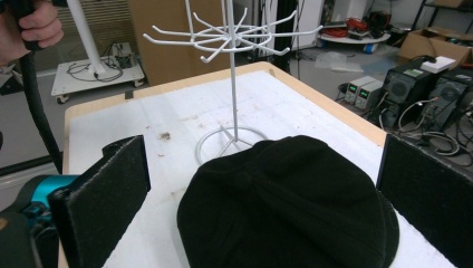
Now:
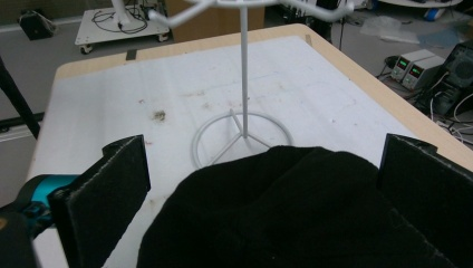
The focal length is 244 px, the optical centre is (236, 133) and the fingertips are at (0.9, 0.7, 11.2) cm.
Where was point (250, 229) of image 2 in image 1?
[254, 169]
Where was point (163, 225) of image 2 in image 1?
[196, 188]
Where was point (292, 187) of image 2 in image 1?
[274, 150]
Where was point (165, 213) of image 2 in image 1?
[197, 180]
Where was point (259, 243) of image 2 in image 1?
[260, 175]
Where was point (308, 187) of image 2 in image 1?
[283, 149]
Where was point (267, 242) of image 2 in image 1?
[264, 174]
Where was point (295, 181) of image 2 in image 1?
[275, 147]
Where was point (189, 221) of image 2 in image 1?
[214, 178]
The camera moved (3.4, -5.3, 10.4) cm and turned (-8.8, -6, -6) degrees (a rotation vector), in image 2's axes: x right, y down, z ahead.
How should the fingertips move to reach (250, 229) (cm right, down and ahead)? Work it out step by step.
In image 1: (254, 169)
Lens distortion: small
With the camera's turn undone = (254, 169) rotated by (8.8, 6, 6) degrees = (278, 135)
Disparity in y = 135 - 229 = -94 px
Pixels from centre = 135 - 133 = 2 px
Depth = (focal length · move down - pixels from centre · move ahead) / disparity = (244 · (-5.3) - 2 · 10.4) / (-94) = (-1293.2 - 20.8) / (-94) = -1314 / (-94) = 14.0 cm
Right of the camera = (x - centre x) · depth / focal length = (250 - 236) · 14.0 / 244 = 0.8 cm
Down from the camera = (y - centre y) · depth / focal length = (229 - 133) · 14.0 / 244 = 5.5 cm
Offset = (right, down, depth) - fingertips = (0.8, 5.5, 14.0) - (0.9, 0.7, 11.2) = (-0.1, 4.8, 2.8) cm
Would the fingertips close on that exact spot? no
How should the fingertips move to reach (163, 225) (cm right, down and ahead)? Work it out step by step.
In image 1: (196, 188)
Lens distortion: small
With the camera's turn undone = (196, 188) rotated by (8.8, 6, 6) degrees = (219, 146)
Disparity in y = 146 - 225 = -79 px
Pixels from centre = 146 - 133 = 13 px
Depth = (focal length · move down - pixels from centre · move ahead) / disparity = (244 · (-5.3) - 13 · 10.4) / (-79) = (-1293.2 - 135.2) / (-79) = -1428.4 / (-79) = 18.1 cm
Right of the camera = (x - centre x) · depth / focal length = (163 - 236) · 18.1 / 244 = -5.4 cm
Down from the camera = (y - centre y) · depth / focal length = (225 - 133) · 18.1 / 244 = 6.8 cm
Offset = (right, down, depth) - fingertips = (-5.4, 6.8, 18.1) - (0.9, 0.7, 11.2) = (-6.3, 6.1, 6.9) cm
Would the fingertips close on that exact spot? no
